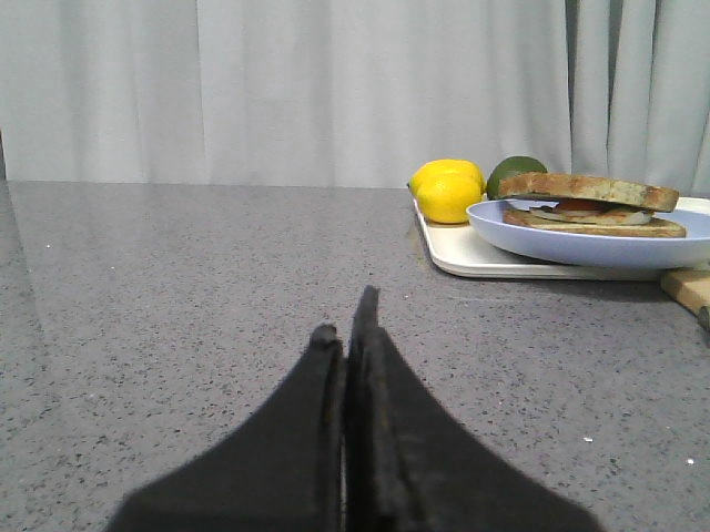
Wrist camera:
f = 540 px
Can you estimate how wide the lemon located at <445, 196> actually is? 7.1 centimeters
